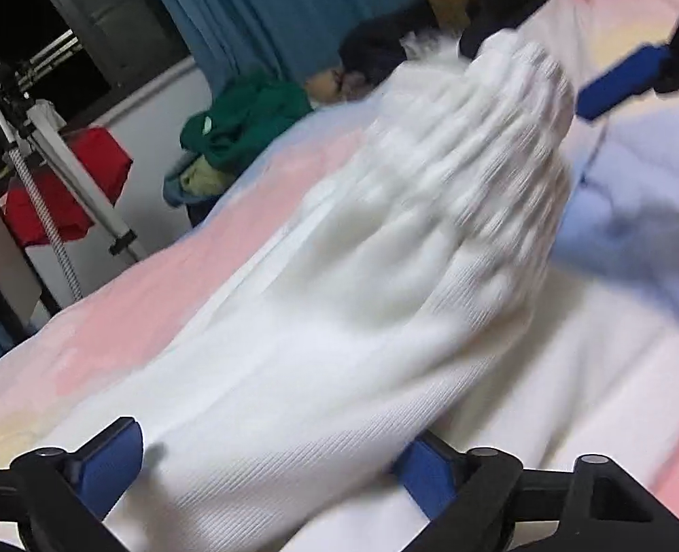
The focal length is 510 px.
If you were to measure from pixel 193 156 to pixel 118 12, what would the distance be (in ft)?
2.36

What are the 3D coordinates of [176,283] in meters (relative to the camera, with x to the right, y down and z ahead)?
(-0.175, 0.008, 0.530)

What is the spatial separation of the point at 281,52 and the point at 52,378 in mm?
1414

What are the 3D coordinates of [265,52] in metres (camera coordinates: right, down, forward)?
(-0.228, -0.757, 1.586)

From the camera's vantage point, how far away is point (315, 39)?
5.347 ft

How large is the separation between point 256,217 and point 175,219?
1.30 m

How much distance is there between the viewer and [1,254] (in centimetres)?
109.6

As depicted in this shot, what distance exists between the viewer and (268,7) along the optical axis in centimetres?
153.9

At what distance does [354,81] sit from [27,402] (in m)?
1.18

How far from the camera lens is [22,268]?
119.9cm

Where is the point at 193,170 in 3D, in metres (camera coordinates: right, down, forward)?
(-0.425, -0.315, 1.442)

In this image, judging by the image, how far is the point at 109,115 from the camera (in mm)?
1585

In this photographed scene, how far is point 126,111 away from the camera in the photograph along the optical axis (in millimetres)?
1608

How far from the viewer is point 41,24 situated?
149.9cm

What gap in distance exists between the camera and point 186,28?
1.46m

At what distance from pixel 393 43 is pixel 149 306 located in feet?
3.79

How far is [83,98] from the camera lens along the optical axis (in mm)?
1650

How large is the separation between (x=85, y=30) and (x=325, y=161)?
1.53 metres
